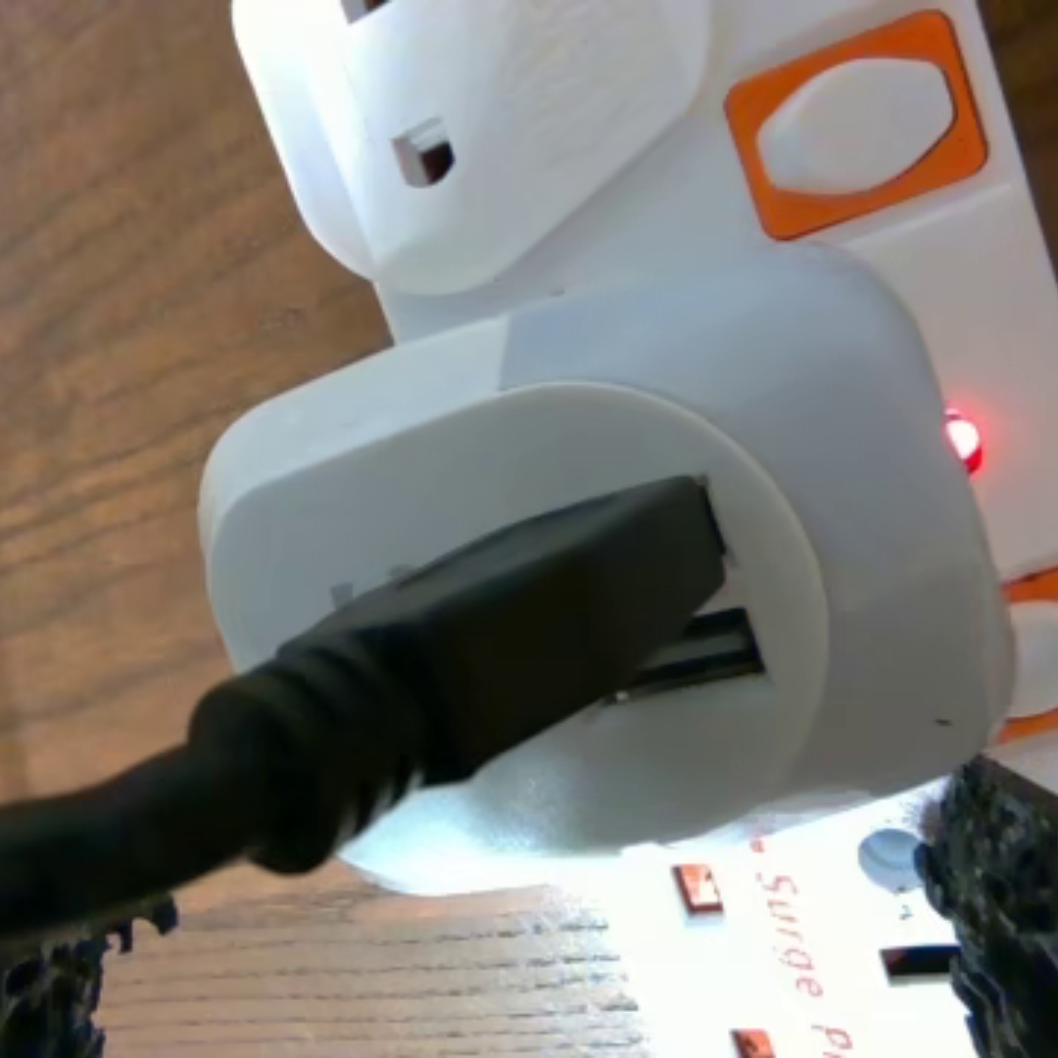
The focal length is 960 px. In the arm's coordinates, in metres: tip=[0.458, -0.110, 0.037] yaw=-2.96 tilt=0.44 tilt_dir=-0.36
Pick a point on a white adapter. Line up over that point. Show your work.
White adapter: at (739, 377)
Spot straight below the gripper: (482, 874)
Error right in the image ≈ 0.023 m
Error up in the image ≈ 0.050 m
Image right, in the arm's axes = (cos(yaw), sin(yaw)) = (cos(-2.96), sin(-2.96)) = (-0.984, -0.181)
Image up, in the arm's axes = (-sin(yaw), cos(yaw)) = (0.181, -0.984)
Move = error right · image right + error up · image up = 0.023 · (-0.984, -0.181) + 0.050 · (0.181, -0.984) = (-0.014, -0.053) m
New position = tip + move = (0.458, -0.110) + (-0.014, -0.053) = (0.444, -0.163) m
Length of the move = √((-0.014)² + (-0.053)²) = 0.055 m
Lined up before moving (within 0.02 m)? 0.055 ≥ 0.02, so no
